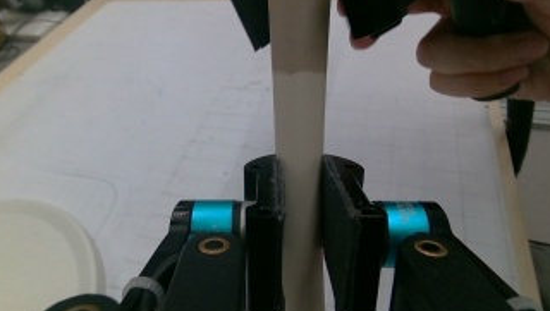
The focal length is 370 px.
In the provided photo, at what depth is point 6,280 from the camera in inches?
9.11

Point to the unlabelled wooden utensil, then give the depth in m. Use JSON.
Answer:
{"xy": [296, 136], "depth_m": 0.093}

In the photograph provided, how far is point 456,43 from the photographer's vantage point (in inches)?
7.26

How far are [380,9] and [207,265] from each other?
0.075 metres

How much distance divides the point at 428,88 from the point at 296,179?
29.1 centimetres

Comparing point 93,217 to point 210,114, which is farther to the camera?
point 210,114

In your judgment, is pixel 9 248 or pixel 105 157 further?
pixel 105 157

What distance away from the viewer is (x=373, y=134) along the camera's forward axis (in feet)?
1.011

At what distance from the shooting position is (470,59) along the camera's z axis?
7.23 inches

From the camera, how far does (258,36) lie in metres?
0.138

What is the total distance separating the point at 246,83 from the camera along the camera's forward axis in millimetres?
377

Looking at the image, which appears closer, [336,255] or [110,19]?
[336,255]

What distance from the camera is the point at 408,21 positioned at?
1.413 ft

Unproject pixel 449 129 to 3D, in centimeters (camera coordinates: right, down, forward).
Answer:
(14.1, -2.1, 30.6)

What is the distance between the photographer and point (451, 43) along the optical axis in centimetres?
18.6

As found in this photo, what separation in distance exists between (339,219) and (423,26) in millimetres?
400

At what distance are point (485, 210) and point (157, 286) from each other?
9.65 inches

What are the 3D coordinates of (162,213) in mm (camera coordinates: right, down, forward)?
(-83, 43, 272)
